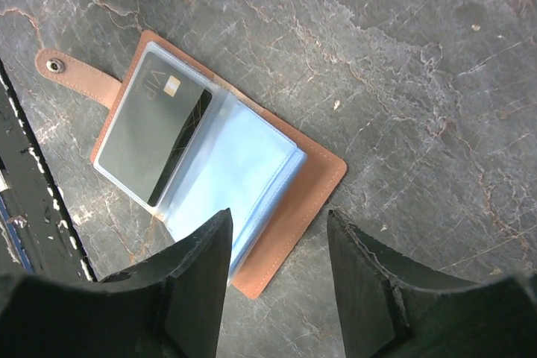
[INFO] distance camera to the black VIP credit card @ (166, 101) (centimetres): 20
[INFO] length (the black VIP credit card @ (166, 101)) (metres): 0.08
